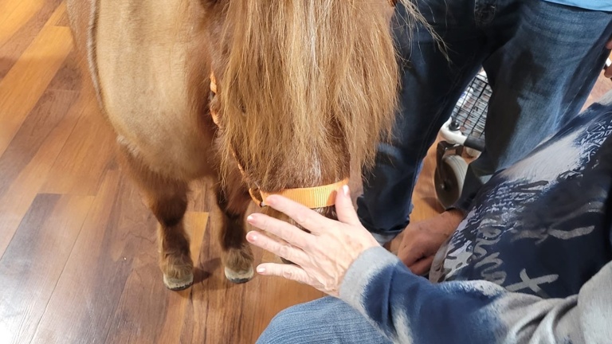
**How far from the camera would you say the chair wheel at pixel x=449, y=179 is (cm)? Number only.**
161.0

